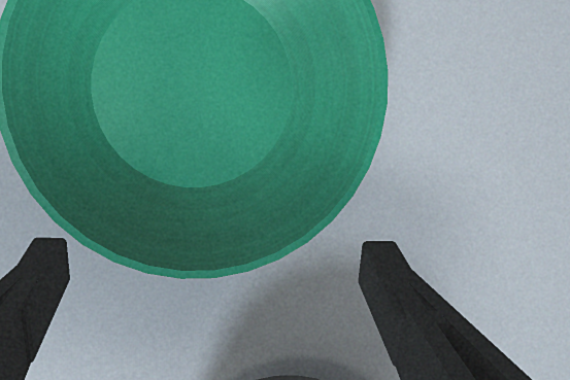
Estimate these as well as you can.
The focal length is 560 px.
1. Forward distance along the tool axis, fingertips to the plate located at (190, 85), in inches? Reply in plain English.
Counting only the direction the gripper points, the plate located at (190, 85) is ahead of the jaw tips by 4.5 in.
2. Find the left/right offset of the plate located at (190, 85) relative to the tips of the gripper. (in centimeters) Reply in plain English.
Compared with the fingertips, the plate located at (190, 85) sits off to the side by 1.0 cm left.
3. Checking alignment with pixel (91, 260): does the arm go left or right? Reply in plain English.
To grasp pixel (91, 260), the jaws have to slide left.
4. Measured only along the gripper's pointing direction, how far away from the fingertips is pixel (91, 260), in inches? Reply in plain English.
Counting only the direction the gripper points, pixel (91, 260) is ahead of the jaw tips by 3.5 in.
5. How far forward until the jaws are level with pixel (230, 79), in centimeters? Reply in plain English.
The remaining forward travel before the fingers are even with pixel (230, 79) is 11.7 cm.
